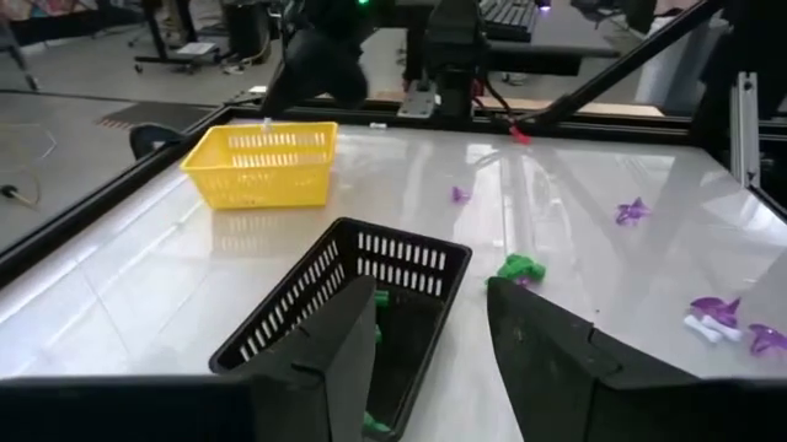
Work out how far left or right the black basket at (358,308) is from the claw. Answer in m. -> left by 0.018
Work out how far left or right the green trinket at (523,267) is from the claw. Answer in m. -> right by 0.096
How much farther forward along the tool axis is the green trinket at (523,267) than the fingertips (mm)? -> 208
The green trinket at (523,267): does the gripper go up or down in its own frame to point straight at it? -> down
